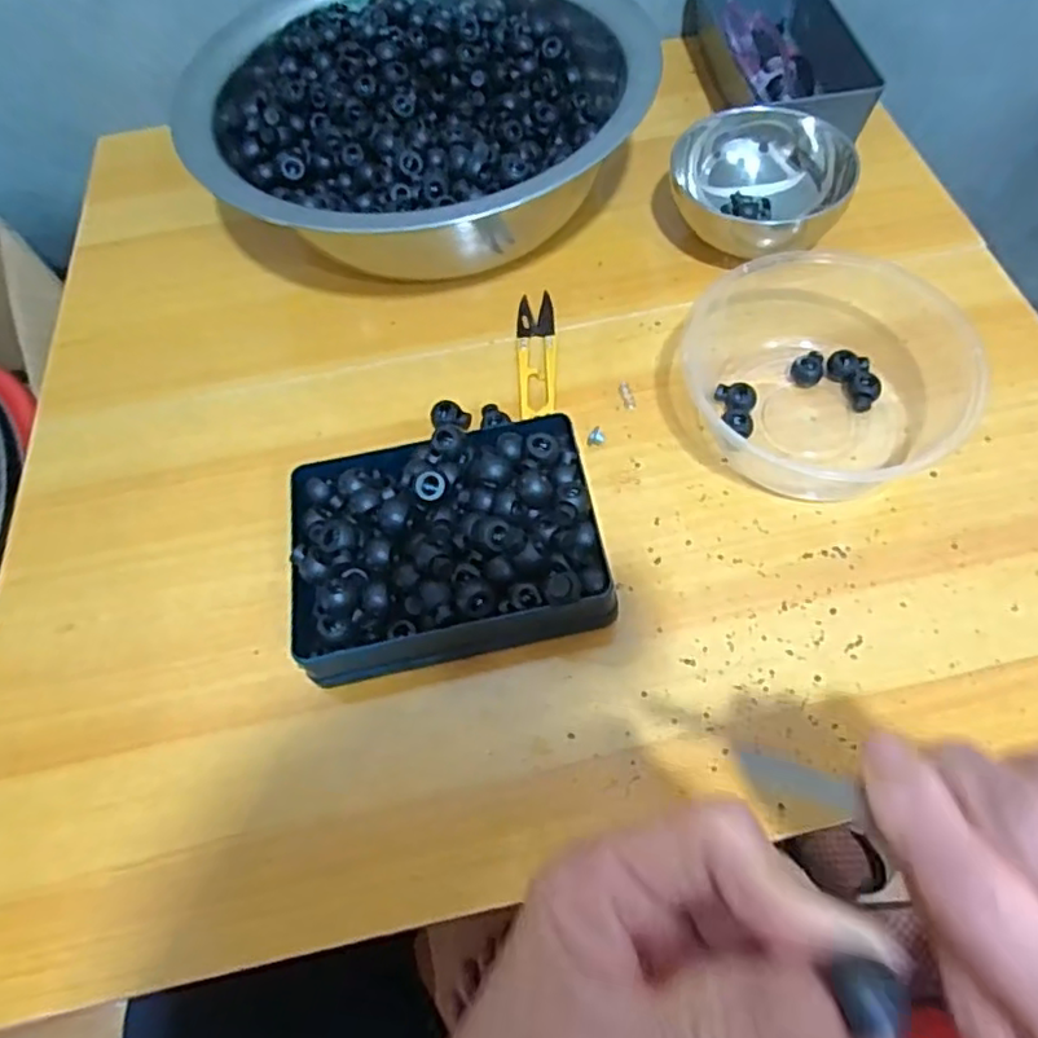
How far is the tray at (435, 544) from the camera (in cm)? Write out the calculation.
Opposite edges: (290, 550), (605, 550)
Real size ≈ 15.2 cm
Size in pixels = 605 - 290 = 315 px
Focal length ≈ 750 px
Depth = focal length · real size / size in pixels = 750 · 15.2 / 315 = 36.2 cm
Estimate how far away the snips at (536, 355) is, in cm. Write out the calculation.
Opposite edges: (525, 295), (530, 418)
Real size ≈ 7.4 cm
Size in pixels = √((530 - 525)² + (418 - 295)²) = 123 px
Depth = focal length · real size / size in pixels = 750 · 7.4 / 123 = 45.1 cm
